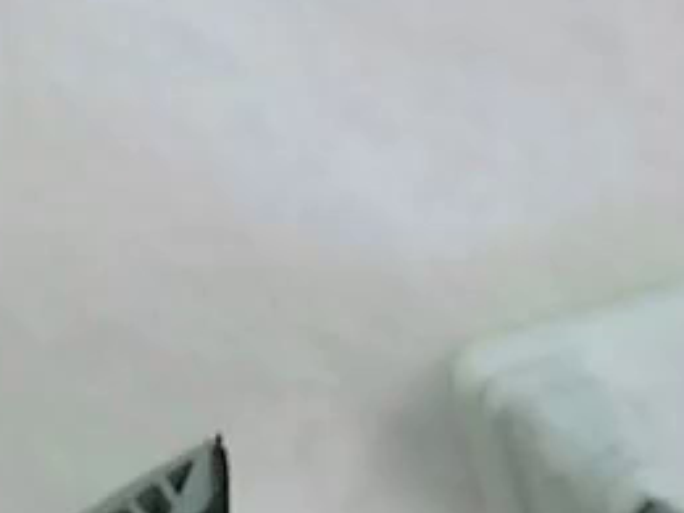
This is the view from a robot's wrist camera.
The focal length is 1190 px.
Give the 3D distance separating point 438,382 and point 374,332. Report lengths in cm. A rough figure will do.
1 cm.
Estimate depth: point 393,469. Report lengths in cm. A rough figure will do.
15 cm.
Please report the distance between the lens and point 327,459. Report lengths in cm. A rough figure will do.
16 cm.
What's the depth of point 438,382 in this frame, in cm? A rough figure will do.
15 cm.
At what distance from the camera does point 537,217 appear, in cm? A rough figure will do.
15 cm.
